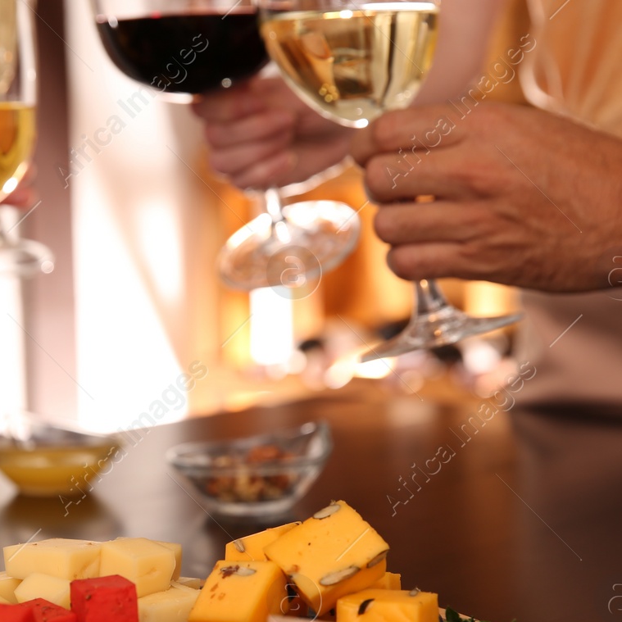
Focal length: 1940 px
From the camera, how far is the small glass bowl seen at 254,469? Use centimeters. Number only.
100.9
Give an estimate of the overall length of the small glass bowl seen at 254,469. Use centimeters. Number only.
7.8
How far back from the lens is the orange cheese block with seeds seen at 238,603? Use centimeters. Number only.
70.7
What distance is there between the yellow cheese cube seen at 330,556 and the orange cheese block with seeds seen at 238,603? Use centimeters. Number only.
5.0
